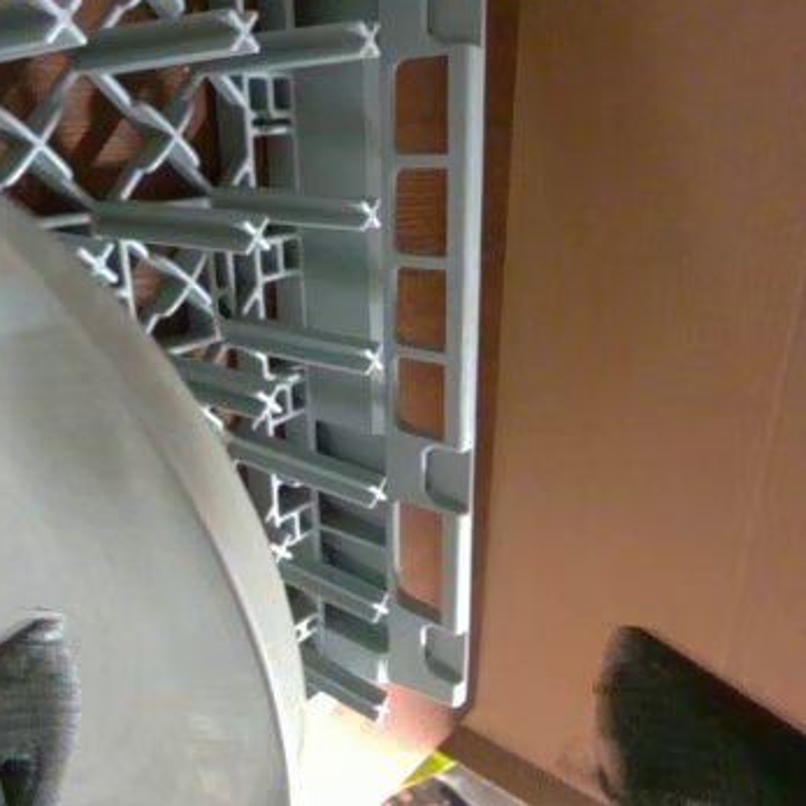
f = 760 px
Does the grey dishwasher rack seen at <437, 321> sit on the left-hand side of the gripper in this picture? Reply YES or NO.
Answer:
NO
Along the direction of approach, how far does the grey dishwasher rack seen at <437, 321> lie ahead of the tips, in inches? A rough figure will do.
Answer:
9 inches
